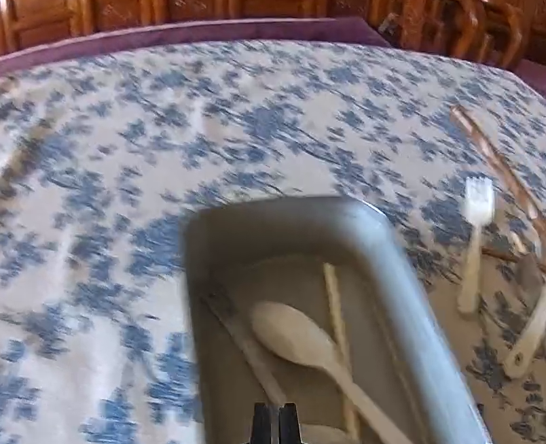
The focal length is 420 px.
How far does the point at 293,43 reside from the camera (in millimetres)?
659

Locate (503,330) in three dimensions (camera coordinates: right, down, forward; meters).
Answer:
(0.165, 0.069, 0.258)

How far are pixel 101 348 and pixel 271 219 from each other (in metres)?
0.132

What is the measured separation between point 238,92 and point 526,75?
3.428 feet

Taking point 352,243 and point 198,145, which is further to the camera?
point 198,145

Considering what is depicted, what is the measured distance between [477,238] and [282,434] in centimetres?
27.5

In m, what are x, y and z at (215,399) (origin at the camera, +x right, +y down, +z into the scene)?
(-0.032, 0.095, 0.210)

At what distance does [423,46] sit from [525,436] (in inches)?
39.52

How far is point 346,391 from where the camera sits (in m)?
0.210

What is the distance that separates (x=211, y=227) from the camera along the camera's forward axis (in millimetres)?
252

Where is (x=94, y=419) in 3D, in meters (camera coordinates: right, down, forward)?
(-0.100, 0.104, 0.196)

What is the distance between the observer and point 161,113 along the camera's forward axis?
0.450 m

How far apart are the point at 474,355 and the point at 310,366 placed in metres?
0.113

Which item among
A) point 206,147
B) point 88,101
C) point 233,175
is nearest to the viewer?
point 233,175

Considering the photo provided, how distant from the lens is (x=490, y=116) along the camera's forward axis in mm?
533

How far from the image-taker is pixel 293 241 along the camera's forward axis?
278mm

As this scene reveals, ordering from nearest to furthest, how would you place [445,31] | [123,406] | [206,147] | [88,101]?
1. [123,406]
2. [206,147]
3. [88,101]
4. [445,31]

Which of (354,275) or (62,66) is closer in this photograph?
(354,275)

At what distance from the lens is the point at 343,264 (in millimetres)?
286

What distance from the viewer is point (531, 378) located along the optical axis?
0.229 meters

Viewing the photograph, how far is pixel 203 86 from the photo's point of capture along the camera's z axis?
50.9cm

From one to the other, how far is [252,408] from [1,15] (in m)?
1.423

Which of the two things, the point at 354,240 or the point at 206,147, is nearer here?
the point at 354,240
